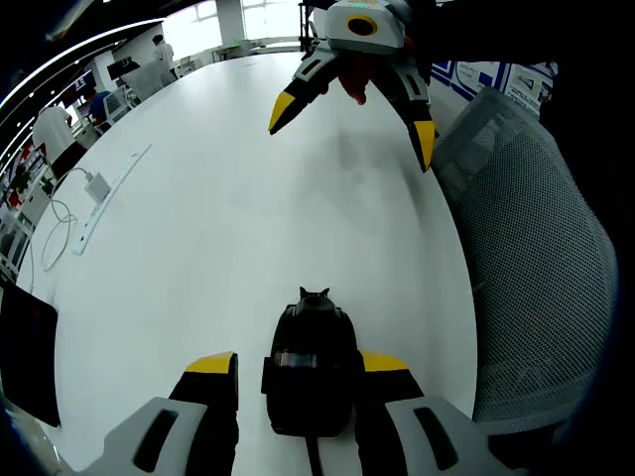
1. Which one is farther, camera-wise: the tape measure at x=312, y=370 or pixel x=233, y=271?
pixel x=233, y=271
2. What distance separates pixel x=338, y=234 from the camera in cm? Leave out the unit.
22.0
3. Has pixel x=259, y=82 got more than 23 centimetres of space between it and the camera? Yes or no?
yes
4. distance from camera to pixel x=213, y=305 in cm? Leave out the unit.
18.2
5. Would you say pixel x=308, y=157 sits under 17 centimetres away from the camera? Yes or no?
no
